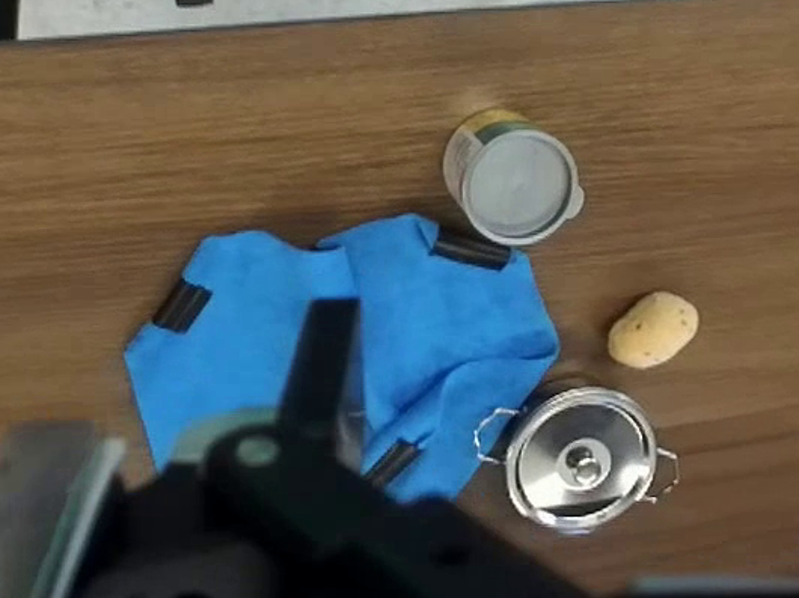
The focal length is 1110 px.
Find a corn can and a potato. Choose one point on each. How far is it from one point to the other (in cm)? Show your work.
Corn can: pixel (516, 181), depth ≈ 62.8 cm
Potato: pixel (653, 329), depth ≈ 71.5 cm
Offset across the image ≈ 13.0 cm
Depth offset = 71.5 − 62.8 = 8.7 cm
Distance = √(offset across the image² + depth offset²) = √(13.0² + 8.7²) = 15.6 cm
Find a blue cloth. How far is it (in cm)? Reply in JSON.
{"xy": [434, 336], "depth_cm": 69.9}
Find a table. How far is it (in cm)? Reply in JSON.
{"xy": [150, 124], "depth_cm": 62.6}
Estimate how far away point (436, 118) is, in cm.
66.4
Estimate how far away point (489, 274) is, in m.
0.70
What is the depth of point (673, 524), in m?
0.79
